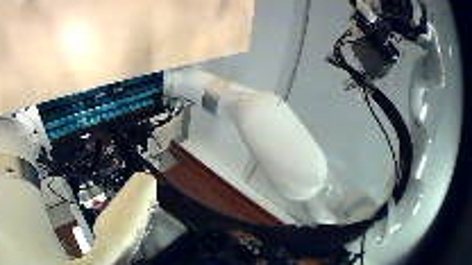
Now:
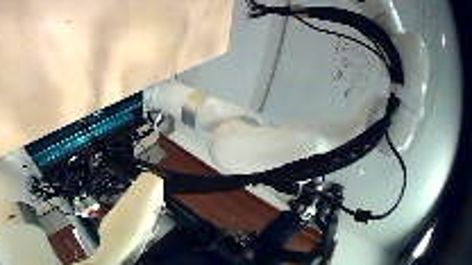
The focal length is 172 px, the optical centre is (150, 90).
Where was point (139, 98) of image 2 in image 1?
[160, 81]
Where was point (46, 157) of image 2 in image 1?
[58, 130]
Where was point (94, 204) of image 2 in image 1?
[99, 195]
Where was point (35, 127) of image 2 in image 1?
[53, 86]
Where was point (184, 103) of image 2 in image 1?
[206, 88]
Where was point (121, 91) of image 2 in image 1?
[143, 66]
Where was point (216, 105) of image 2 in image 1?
[239, 90]
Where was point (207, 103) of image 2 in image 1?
[230, 88]
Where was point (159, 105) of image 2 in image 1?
[180, 90]
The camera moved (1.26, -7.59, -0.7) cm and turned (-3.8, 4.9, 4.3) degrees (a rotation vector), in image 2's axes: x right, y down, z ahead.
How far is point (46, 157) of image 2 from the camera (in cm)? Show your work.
Same point in image 1: (58, 130)
Lens distortion: too large to triangulate
Depth ~ 34.8 cm
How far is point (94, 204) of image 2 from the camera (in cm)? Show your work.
Same point in image 1: (99, 195)
Lens distortion: too large to triangulate
Depth ~ 50.4 cm
